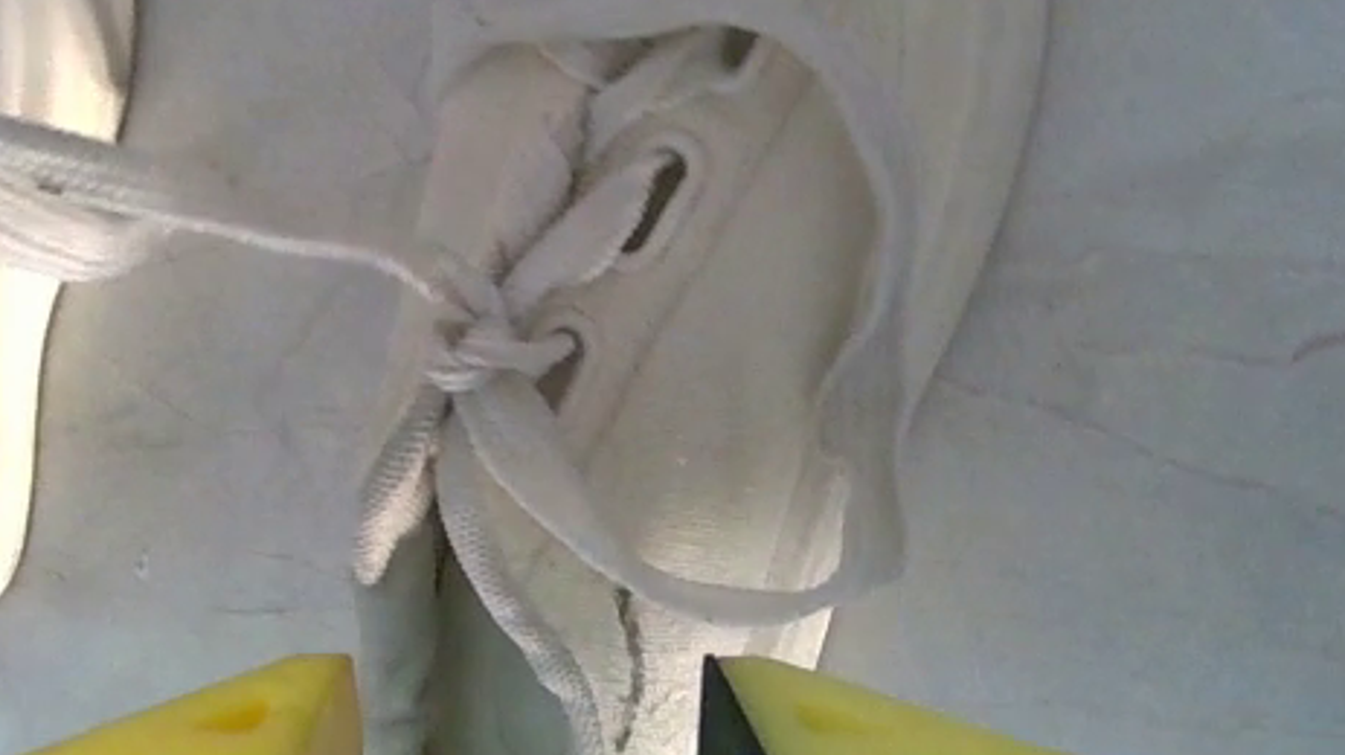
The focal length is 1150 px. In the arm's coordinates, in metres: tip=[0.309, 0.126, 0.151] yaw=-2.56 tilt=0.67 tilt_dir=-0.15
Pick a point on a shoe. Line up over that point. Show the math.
Shoe: at (742, 27)
Going straight down, the gripper lands at: (861, 482)
Gap right in the picture ≈ -0.012 m
Gap up in the picture ≈ 0.070 m
Picture right, in the arm's axes = (cos(yaw), sin(yaw)) = (cos(-2.56), sin(-2.56)) = (-0.836, -0.549)
Picture up, in the arm's axes = (-sin(yaw), cos(yaw)) = (0.549, -0.836)
Move = gap right × picture right + gap up × picture up = -0.012 × (-0.836, -0.549) + 0.070 × (0.549, -0.836) = (0.048, -0.052) m
Target = tip + move = (0.309, 0.126) + (0.048, -0.052) = (0.357, 0.074) m
Length of the move = √(0.048² + (-0.052)²) = 0.071 m
Already lined up (within 0.02 m)? 0.071 ≥ 0.02, so no
